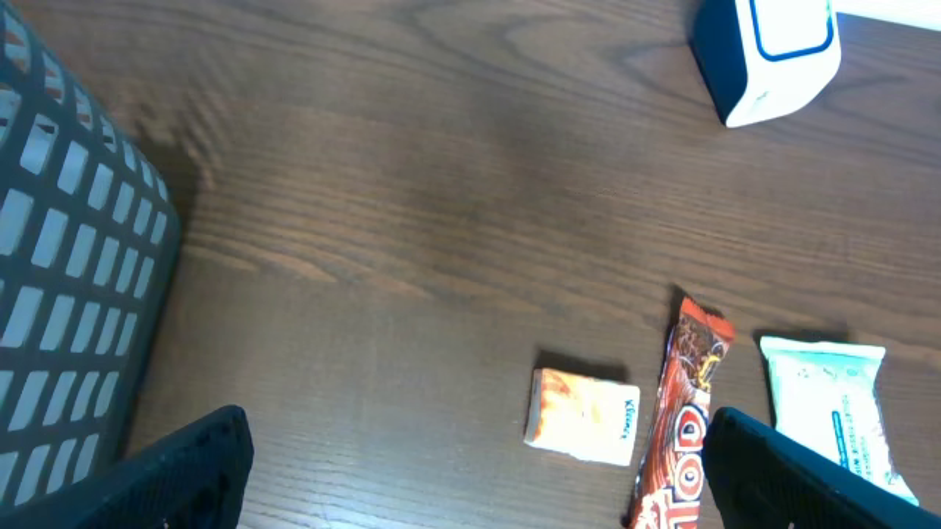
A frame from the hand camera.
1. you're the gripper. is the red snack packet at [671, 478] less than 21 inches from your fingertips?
yes
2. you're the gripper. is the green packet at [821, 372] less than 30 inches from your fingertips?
yes
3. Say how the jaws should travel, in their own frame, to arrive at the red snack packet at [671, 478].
5.4 inches right, 8.1 inches down, 6.3 inches forward
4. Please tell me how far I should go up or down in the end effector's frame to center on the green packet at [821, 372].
6.1 inches down
